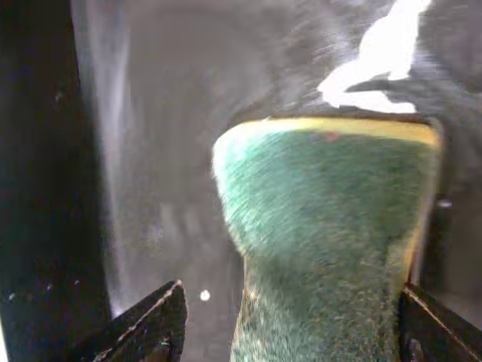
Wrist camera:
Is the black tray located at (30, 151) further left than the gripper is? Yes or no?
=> yes
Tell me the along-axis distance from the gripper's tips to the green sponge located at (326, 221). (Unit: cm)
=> ~0.5 centimetres
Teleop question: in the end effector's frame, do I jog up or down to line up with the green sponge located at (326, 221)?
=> up
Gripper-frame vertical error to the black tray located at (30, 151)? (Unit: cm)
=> 3.6 centimetres up
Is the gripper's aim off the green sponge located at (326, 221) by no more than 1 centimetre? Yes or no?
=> no
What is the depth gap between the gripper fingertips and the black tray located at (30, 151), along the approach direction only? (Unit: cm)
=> ~2.7 centimetres
